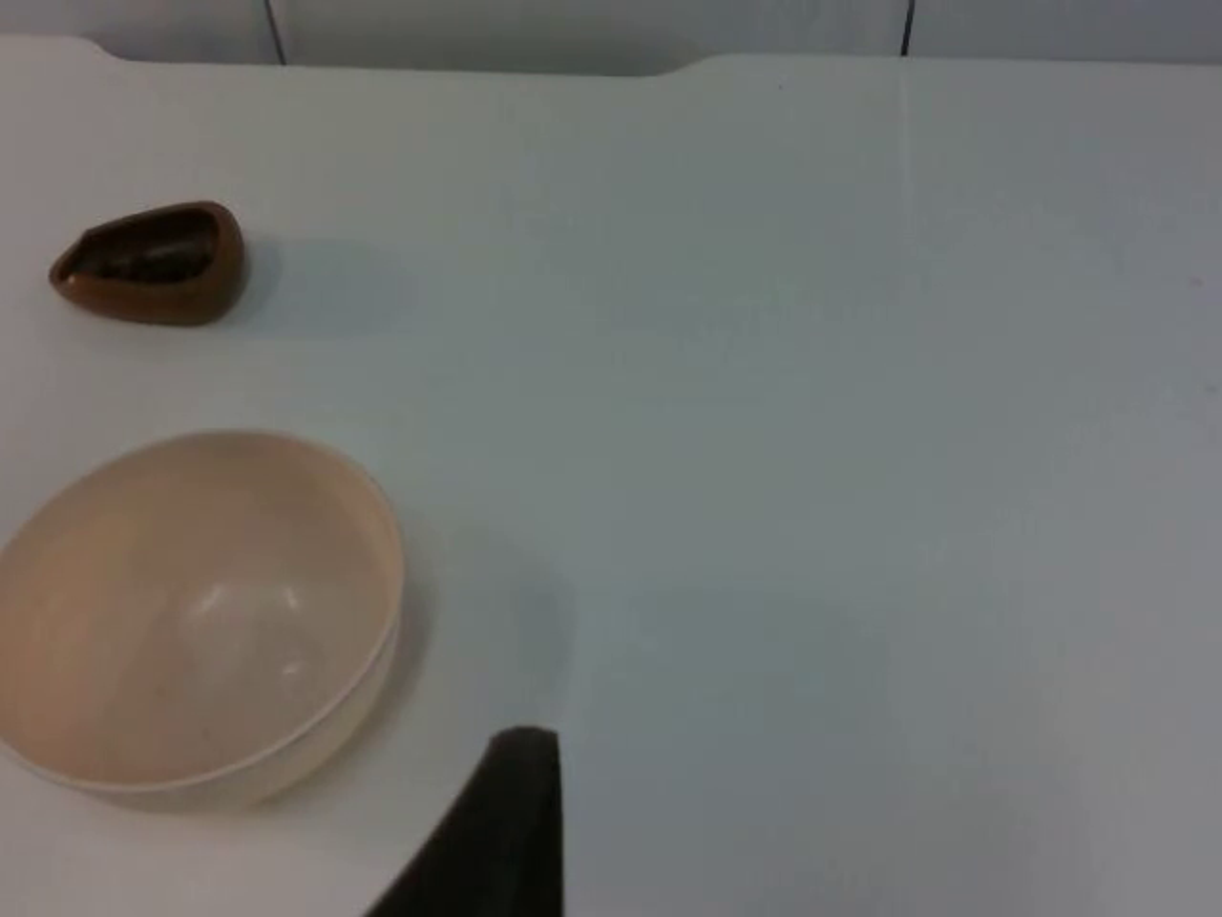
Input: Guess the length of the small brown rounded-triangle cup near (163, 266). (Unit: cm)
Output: approx. 9.5 cm
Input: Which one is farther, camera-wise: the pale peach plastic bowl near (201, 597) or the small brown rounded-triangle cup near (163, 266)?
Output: the small brown rounded-triangle cup
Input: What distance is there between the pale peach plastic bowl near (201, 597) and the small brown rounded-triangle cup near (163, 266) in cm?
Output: approx. 21.5 cm
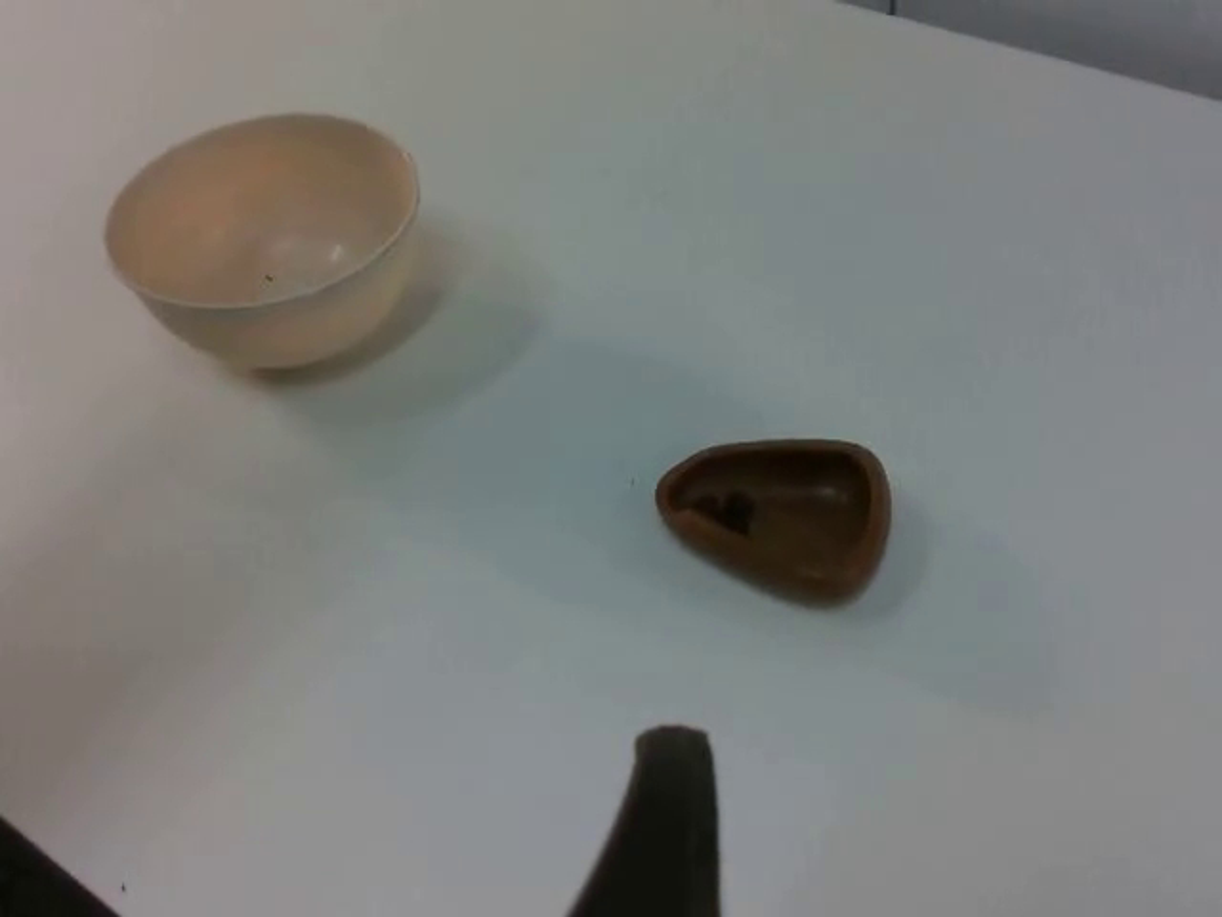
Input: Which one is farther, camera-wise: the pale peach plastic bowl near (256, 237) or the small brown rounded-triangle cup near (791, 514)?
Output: the pale peach plastic bowl
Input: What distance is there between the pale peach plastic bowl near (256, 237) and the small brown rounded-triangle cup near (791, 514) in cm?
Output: approx. 32.1 cm
